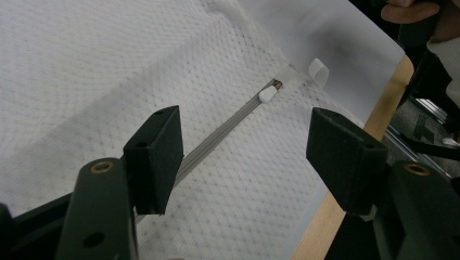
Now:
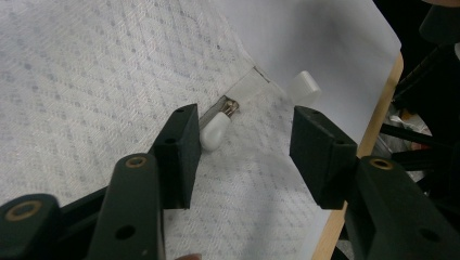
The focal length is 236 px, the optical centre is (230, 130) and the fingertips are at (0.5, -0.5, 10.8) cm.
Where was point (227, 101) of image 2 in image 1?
[275, 81]
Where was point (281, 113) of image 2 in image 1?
[308, 89]
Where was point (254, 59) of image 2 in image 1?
[289, 59]
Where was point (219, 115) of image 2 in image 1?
[272, 86]
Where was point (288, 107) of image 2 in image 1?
[312, 85]
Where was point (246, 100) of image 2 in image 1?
[286, 81]
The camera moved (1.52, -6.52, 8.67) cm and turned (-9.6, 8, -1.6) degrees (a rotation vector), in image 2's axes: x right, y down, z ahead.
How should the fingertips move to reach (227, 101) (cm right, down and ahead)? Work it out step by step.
Same point in image 1: (275, 81)
Lens distortion: small
Corrected for the turn = (275, 81) rotated by (9.6, -8, 1.6) degrees = (245, 40)
Shift in y = 40 - 101 = -61 px
Pixels from centre = 40 - 130 = -90 px
Depth = (focal length × move down - pixels from centre × move ahead) / shift = (236 × (-6.52) - (-90) × 8.67) / (-61) = (-1538.72 - (-780.3)) / (-61) = -758.42 / (-61) = 12.4 cm
Right of the camera = (x - centre x) × depth / focal length = (227 - 230) × 12.4 / 236 = -0.2 cm
Down from the camera = (y - centre y) × depth / focal length = (101 - 130) × 12.4 / 236 = -1.5 cm
Offset = (right, down, depth) - fingertips = (-0.2, -1.5, 12.4) - (0.5, -0.5, 10.8) = (-0.7, -1.0, 1.6) cm
Would the fingertips close on that exact spot? no
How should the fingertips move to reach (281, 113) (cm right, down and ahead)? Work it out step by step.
Same point in image 1: (308, 89)
Lens distortion: small
Corrected for the turn = (308, 89) rotated by (9.6, -8, 1.6) degrees = (277, 51)
Shift in y = 51 - 113 = -62 px
Pixels from centre = 51 - 130 = -79 px
Depth = (focal length × move down - pixels from centre × move ahead) / shift = (236 × (-6.52) - (-79) × 8.67) / (-62) = (-1538.72 - (-684.93)) / (-62) = -853.79 / (-62) = 13.8 cm
Right of the camera = (x - centre x) × depth / focal length = (281 - 230) × 13.8 / 236 = 3.0 cm
Down from the camera = (y - centre y) × depth / focal length = (113 - 130) × 13.8 / 236 = -1.0 cm
Offset = (right, down, depth) - fingertips = (3.0, -1.0, 13.8) - (0.5, -0.5, 10.8) = (2.5, -0.5, 3.0) cm
Would the fingertips close on that exact spot? no
